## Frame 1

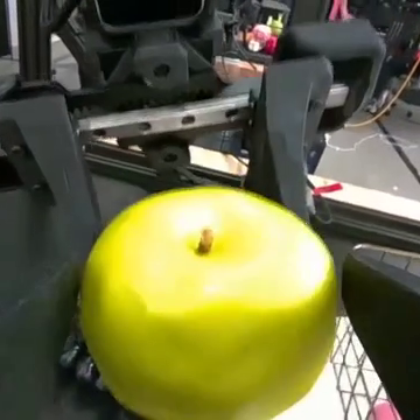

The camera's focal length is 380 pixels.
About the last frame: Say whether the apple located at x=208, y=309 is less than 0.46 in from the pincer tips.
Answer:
no
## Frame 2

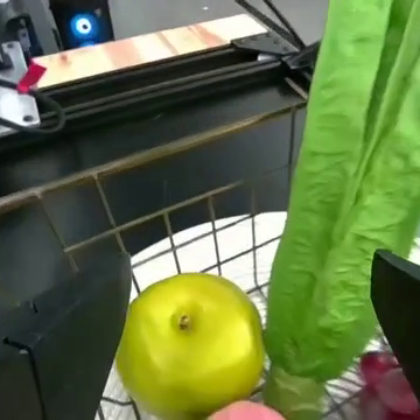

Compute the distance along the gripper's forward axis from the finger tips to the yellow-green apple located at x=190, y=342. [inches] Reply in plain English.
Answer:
For the fingertips to be even with the yellow-green apple located at x=190, y=342, the arm must advance 1.6 in.
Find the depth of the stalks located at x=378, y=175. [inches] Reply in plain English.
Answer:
In this image, the depth of the stalks located at x=378, y=175 is roughly 6.2 in.
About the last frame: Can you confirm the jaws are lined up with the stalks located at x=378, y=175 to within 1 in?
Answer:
no
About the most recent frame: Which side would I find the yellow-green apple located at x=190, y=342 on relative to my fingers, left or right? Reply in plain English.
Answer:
To line up with the yellow-green apple located at x=190, y=342, the gripper must shift left.
